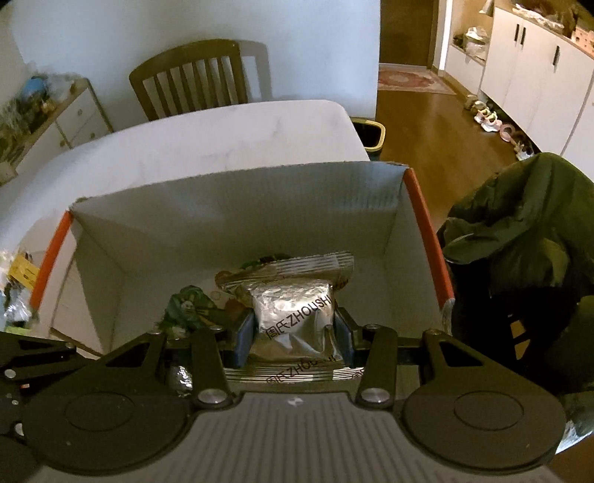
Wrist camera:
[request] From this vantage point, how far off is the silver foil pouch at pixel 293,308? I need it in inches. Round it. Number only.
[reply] 6
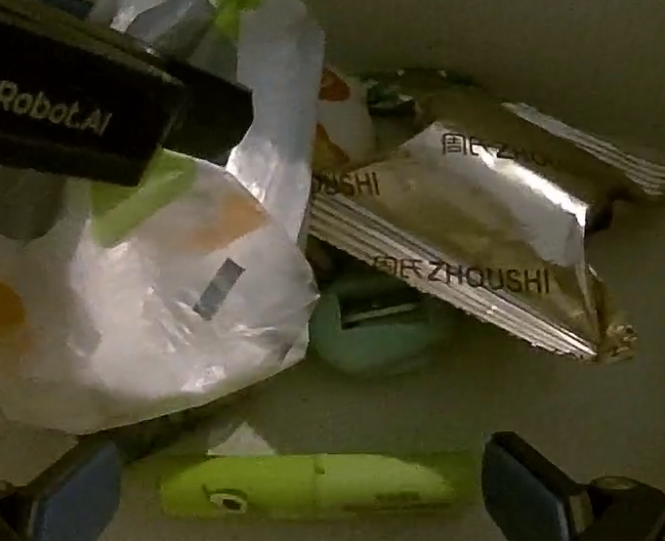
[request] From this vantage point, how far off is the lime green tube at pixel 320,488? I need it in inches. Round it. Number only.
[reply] 7
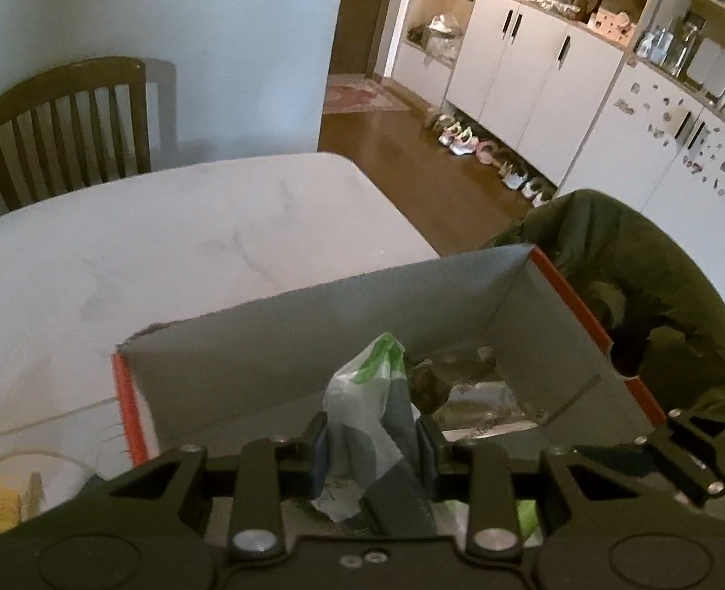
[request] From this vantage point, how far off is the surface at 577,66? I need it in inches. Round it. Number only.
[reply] 58
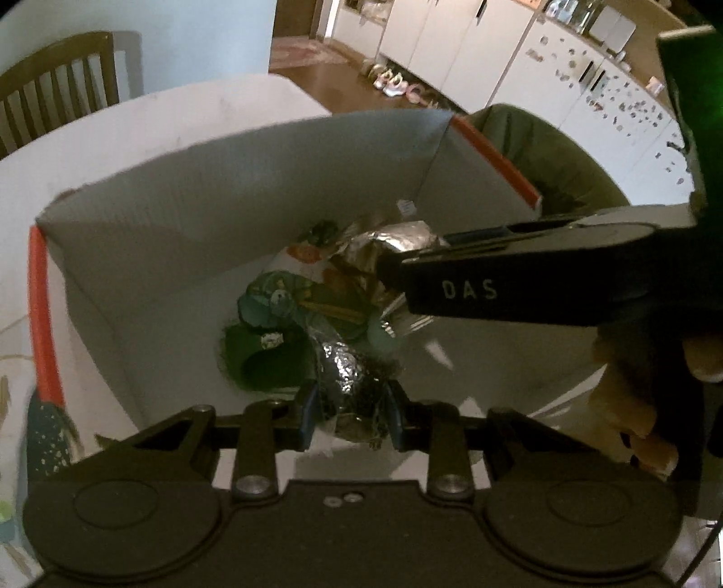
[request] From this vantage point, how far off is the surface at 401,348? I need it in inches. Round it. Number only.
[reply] 9
